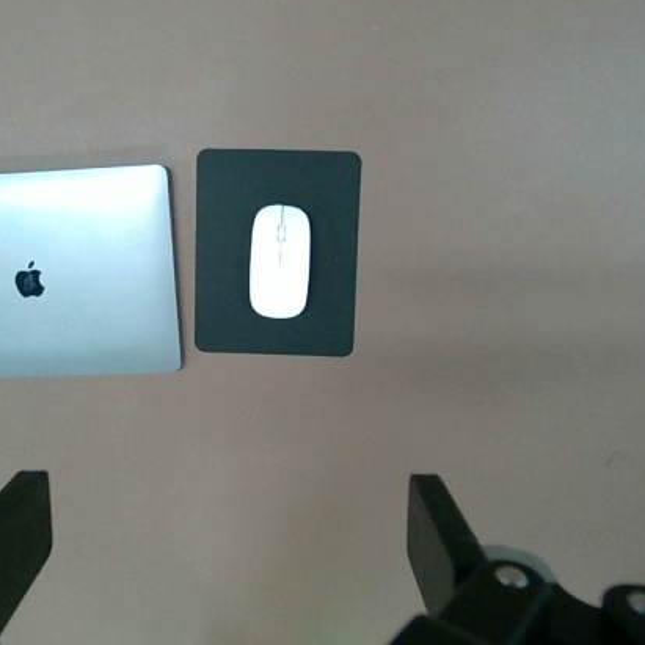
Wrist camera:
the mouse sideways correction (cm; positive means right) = 2.4
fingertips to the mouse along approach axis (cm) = 43.6
